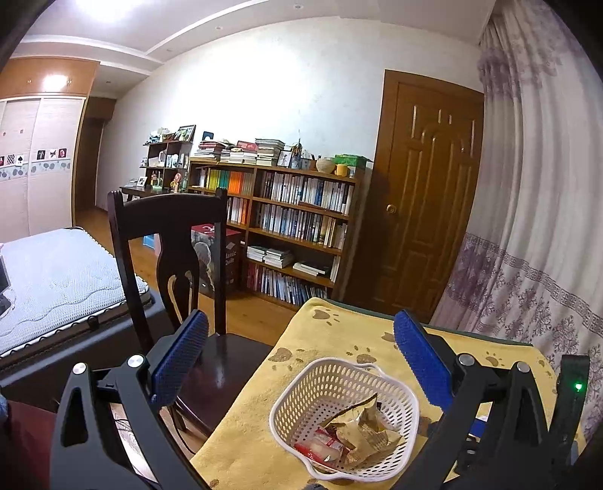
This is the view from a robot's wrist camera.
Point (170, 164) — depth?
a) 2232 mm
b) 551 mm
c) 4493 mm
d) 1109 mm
a
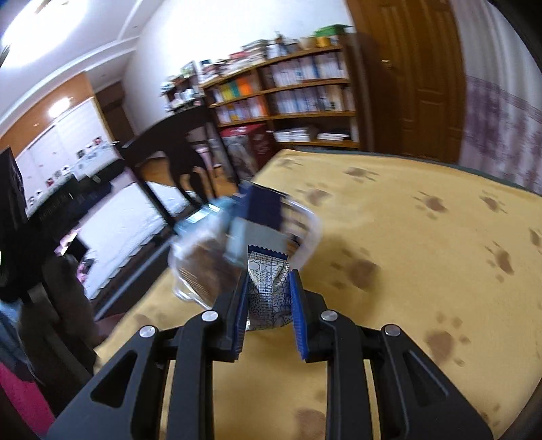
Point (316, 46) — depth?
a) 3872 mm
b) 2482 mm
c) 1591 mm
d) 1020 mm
d
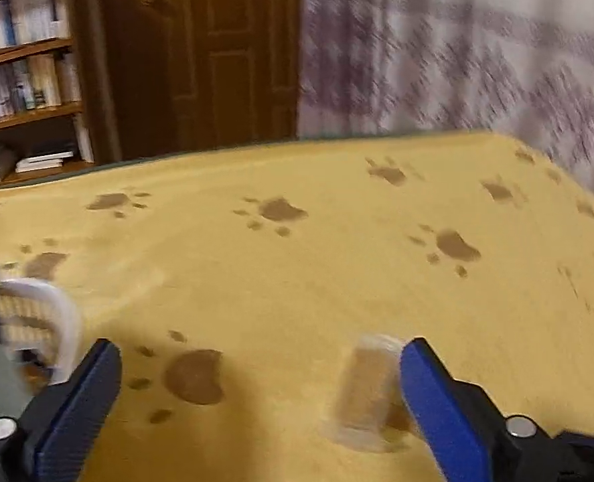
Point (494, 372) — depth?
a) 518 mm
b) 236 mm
b
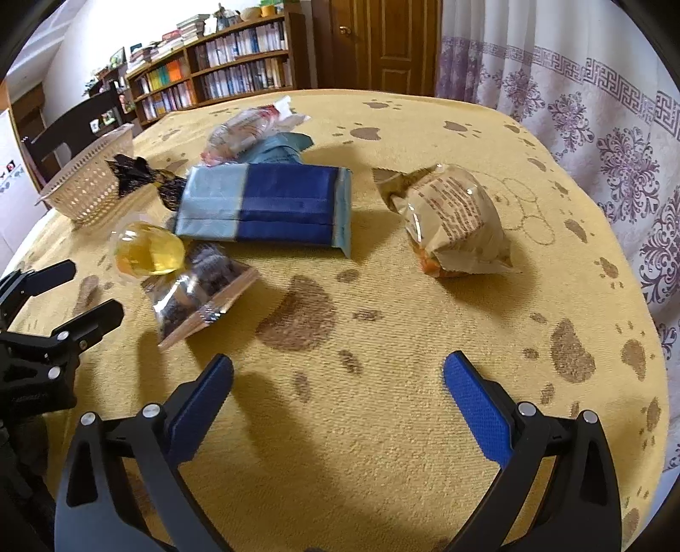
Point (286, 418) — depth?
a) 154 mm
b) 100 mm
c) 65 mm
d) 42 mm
b
